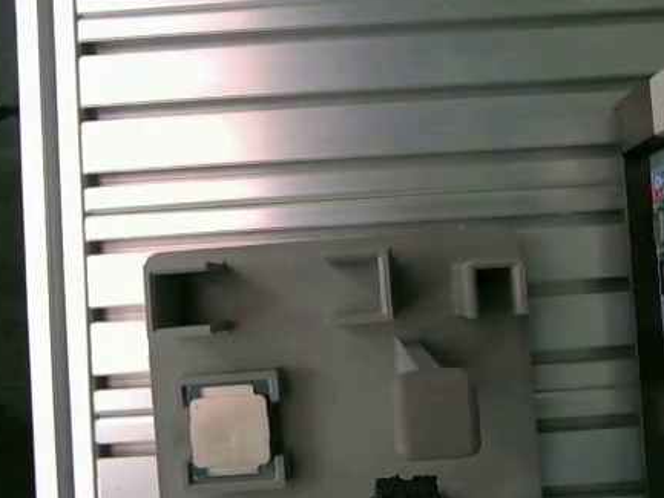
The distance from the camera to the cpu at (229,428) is 33.5 cm.
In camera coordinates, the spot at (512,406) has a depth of 34.1 cm.
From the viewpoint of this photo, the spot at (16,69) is 127.6 cm away.
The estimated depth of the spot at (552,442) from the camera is 34.3 cm.
